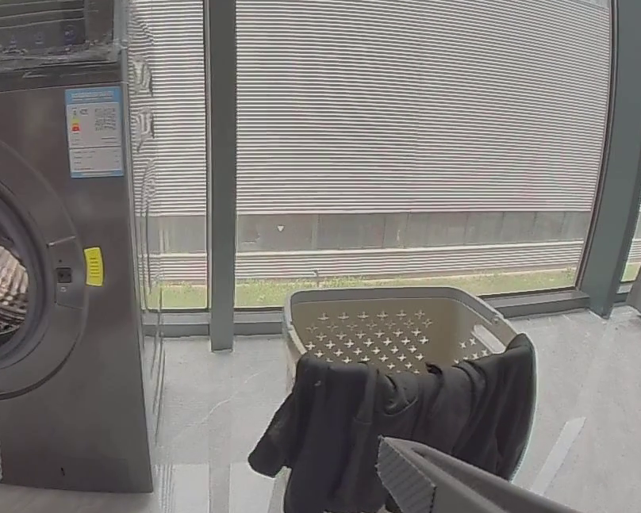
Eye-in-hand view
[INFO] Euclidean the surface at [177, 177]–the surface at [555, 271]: 1.48 meters.
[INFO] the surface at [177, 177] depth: 1.06 meters.
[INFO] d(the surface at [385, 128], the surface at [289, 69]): 0.33 meters.
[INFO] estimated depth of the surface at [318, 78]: 1.11 meters.
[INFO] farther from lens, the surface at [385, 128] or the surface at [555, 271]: The surface at [555, 271].
